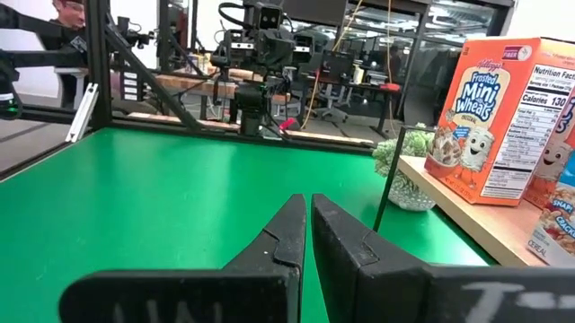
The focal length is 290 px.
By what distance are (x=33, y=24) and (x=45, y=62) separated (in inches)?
4.50

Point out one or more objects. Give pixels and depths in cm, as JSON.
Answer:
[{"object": "orange box", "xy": [493, 117], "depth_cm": 21.8}]

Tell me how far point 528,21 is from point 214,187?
4.81m

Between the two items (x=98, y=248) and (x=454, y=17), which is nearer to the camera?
(x=98, y=248)

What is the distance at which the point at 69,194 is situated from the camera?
48.7 cm

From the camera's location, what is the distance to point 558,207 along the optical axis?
0.539ft

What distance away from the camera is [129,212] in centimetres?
46.8

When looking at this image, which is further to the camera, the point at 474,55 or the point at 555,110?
the point at 474,55

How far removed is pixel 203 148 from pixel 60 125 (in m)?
0.42

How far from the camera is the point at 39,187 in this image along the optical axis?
489mm

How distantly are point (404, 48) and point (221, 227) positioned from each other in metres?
4.82

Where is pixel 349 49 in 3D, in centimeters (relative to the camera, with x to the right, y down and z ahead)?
(95.4, -168.6, 444.6)

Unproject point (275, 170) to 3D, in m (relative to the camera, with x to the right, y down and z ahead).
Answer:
(-0.027, 0.023, 0.722)

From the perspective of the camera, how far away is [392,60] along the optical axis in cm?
453.2

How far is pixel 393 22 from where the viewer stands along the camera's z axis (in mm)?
4365

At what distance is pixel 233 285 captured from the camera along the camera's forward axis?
0.04 m

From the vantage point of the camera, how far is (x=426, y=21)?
14.271ft

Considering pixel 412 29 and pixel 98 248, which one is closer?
pixel 98 248
